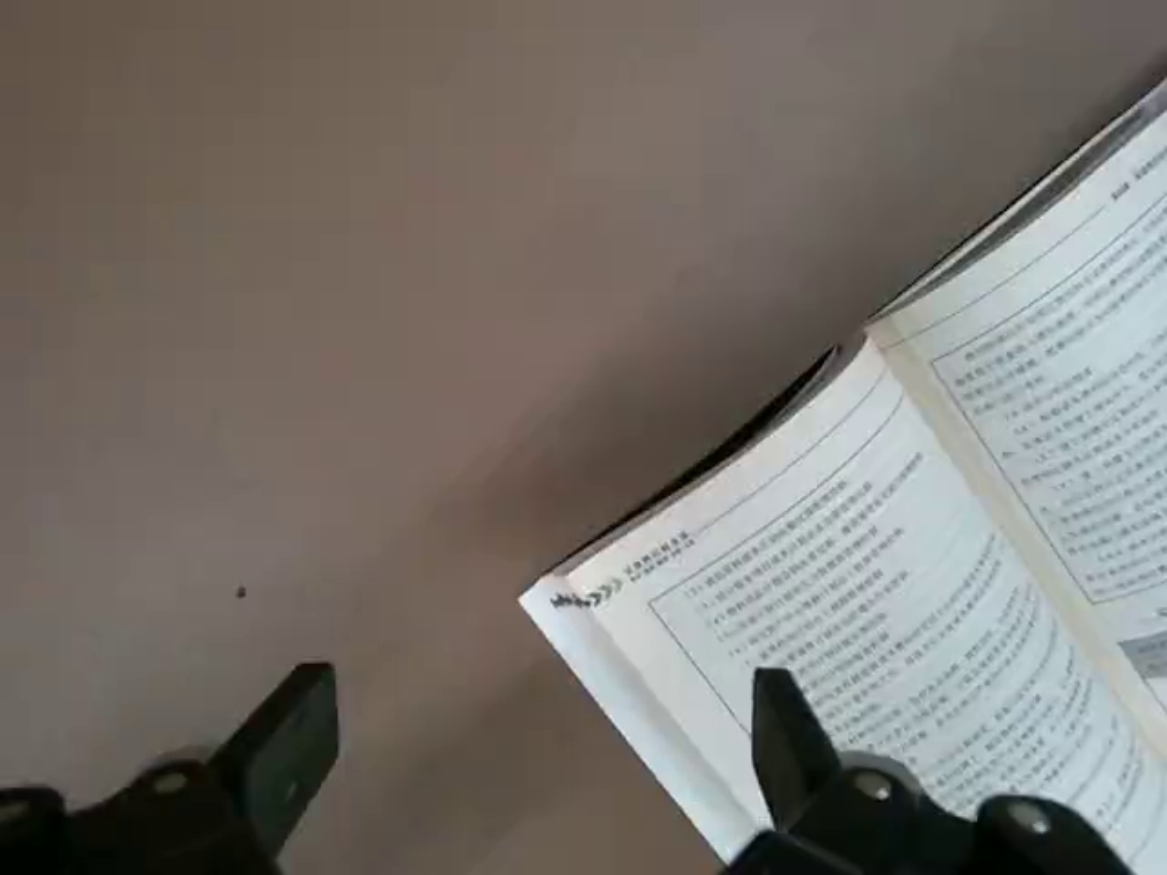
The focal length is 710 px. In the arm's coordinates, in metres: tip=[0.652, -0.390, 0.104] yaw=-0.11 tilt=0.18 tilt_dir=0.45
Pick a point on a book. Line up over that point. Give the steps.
Book: pixel (930, 536)
Where the gripper would land: (526, 575)
Offset right in the picture ≈ 0.137 m
Offset up in the picture ≈ 0.017 m
Picture right, in the arm's axes = (cos(yaw), sin(yaw)) = (cos(-0.11), sin(-0.11)) = (0.994, -0.110)
Picture up, in the arm's axes = (-sin(yaw), cos(yaw)) = (0.110, 0.994)
Move = offset right × picture right + offset up × picture up = 0.137 × (0.994, -0.110) + 0.017 × (0.110, 0.994) = (0.138, 0.002) m
Target = tip + move = (0.652, -0.390) + (0.138, 0.002) = (0.790, -0.388) m
Distance to move = √(0.138² + 0.002²) = 0.138 m
Lined up already (within 0.02 m)? 0.138 ≥ 0.02, so no
